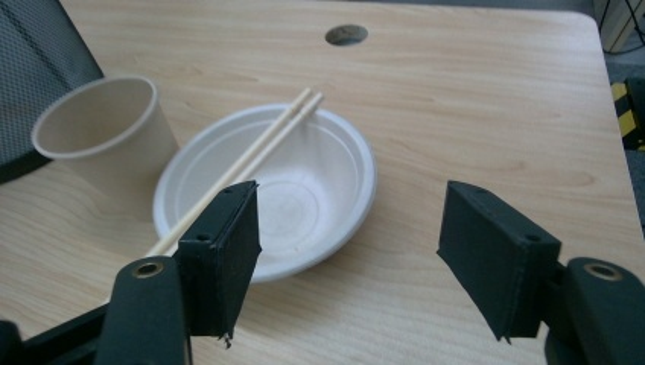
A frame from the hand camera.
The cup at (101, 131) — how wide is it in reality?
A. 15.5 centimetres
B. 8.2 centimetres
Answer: B. 8.2 centimetres
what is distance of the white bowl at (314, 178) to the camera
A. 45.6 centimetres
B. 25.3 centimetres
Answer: B. 25.3 centimetres
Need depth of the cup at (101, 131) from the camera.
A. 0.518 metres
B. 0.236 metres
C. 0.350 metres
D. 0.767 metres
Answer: B. 0.236 metres
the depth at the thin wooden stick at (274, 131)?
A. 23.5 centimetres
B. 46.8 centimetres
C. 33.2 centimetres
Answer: A. 23.5 centimetres
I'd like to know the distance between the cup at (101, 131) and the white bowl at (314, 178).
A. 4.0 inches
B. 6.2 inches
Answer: B. 6.2 inches
